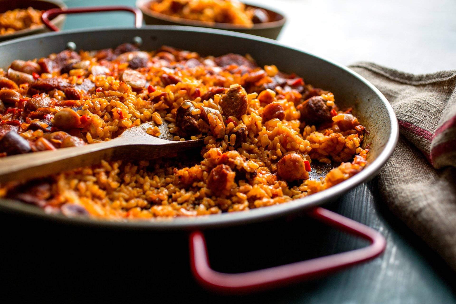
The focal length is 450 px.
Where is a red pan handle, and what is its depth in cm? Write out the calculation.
Pixel: (289, 268)
Edge pixels: (195, 276), (385, 241)
Size in the image = √((385 - 195)² + (276 - 241)²) = 193 px
Actual size ≈ 12.0 cm
Distance from the camera = focal length × actual size / size in the image = 450 × 12.0 / 193 = 28.0 cm
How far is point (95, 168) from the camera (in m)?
0.359
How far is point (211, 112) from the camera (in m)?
0.413
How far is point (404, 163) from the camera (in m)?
0.402
